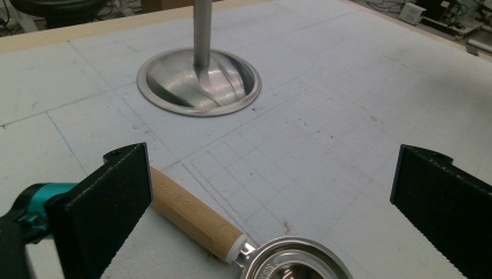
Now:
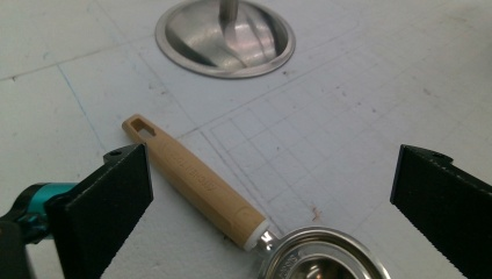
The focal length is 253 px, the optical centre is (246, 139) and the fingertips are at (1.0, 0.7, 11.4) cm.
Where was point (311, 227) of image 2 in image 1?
[284, 237]
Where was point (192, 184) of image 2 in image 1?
[177, 208]
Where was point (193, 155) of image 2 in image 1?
[176, 184]
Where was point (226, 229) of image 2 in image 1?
[209, 245]
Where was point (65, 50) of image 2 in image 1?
[53, 99]
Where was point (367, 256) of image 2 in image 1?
[333, 259]
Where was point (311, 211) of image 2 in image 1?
[283, 225]
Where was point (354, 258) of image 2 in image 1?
[322, 262]
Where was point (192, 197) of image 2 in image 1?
[177, 220]
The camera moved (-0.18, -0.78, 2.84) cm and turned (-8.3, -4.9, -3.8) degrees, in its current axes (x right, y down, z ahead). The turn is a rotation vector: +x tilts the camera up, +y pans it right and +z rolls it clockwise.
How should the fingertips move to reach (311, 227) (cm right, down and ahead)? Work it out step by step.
Match in image 1: (284, 237)
Lens distortion: small
Corrected for the turn = (284, 237) rotated by (8.3, 4.9, 3.8) degrees = (299, 201)
Shift in y = 201 − 227 = -26 px
Pixels from centre = 201 − 139 = 62 px
Depth = (focal length × move down − pixels from centre × move ahead) / shift = (253 × (-0.78) − 62 × 2.84) / (-26) = (-197.34 − 176.08) / (-26) = -373.42 / (-26) = 14.4 cm
Right of the camera = (x − centre x) × depth / focal length = (311 − 246) × 14.4 / 253 = 3.7 cm
Down from the camera = (y − centre y) × depth / focal length = (227 − 139) × 14.4 / 253 = 5.0 cm
From the fingertips = (right, down, depth) − fingertips = (3.7, 5.0, 14.4) − (1.0, 0.7, 11.4) = (2.7, 4.3, 3.0) cm
Between the fingers? no
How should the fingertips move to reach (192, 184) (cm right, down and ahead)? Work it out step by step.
Match in image 1: (177, 208)
Lens distortion: small
Corrected for the turn = (177, 208) rotated by (8.3, 4.9, 3.8) degrees = (198, 165)
Shift in y = 165 − 184 = -19 px
Pixels from centre = 165 − 139 = 26 px
Depth = (focal length × move down − pixels from centre × move ahead) / shift = (253 × (-0.78) − 26 × 2.84) / (-19) = (-197.34 − 73.84) / (-19) = -271.18 / (-19) = 14.3 cm
Right of the camera = (x − centre x) × depth / focal length = (192 − 246) × 14.3 / 253 = -3.1 cm
Down from the camera = (y − centre y) × depth / focal length = (184 − 139) × 14.3 / 253 = 2.5 cm
From the fingertips = (right, down, depth) − fingertips = (-3.1, 2.5, 14.3) − (1.0, 0.7, 11.4) = (-4.1, 1.8, 2.9) cm
Between the fingers? no
